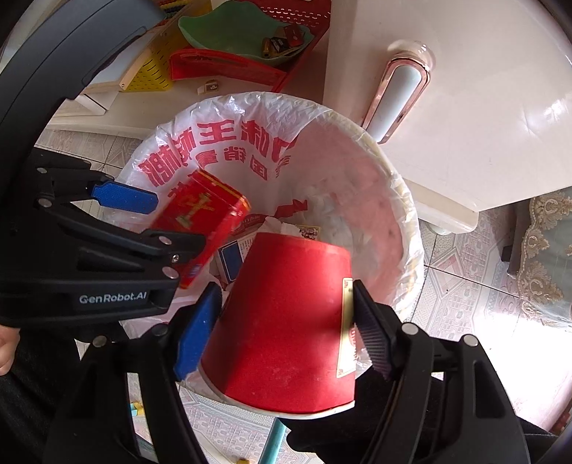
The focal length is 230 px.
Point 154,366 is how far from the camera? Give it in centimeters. 5.1 centimeters
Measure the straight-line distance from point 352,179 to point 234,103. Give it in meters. 0.118 meters
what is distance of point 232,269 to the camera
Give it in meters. 0.328 meters
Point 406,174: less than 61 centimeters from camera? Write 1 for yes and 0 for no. 1
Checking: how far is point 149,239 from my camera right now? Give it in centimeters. 9.0 centimeters
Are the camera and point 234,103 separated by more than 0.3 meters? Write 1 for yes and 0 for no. 0
